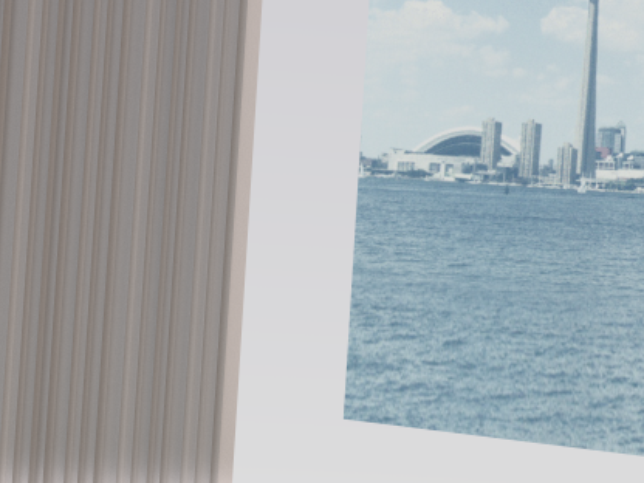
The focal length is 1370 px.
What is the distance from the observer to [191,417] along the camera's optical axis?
2.55 m

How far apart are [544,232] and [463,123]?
3.30 m

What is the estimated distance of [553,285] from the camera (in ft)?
105

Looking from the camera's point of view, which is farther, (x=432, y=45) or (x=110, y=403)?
(x=432, y=45)

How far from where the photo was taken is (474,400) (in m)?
32.8

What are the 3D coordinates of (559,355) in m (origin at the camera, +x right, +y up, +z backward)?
(5.56, -2.66, -31.97)

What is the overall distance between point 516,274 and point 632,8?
22.3 feet

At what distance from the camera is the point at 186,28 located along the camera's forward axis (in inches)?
100.0

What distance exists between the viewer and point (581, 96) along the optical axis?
104 ft

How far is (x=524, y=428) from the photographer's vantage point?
106ft

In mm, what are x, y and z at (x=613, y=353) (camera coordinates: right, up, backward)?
(6737, -2590, -31464)

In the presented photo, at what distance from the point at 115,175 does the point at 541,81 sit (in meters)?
30.3

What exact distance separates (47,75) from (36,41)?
0.21 ft

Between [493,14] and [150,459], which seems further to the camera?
[493,14]

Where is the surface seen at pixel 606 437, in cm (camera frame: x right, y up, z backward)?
(656, -452, -3157)

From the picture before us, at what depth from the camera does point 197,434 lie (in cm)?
256

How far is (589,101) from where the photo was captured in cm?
3160

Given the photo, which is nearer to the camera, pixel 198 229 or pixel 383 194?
pixel 198 229

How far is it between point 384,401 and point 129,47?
1243 inches

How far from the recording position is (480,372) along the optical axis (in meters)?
32.8

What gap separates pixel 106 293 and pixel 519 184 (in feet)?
99.2
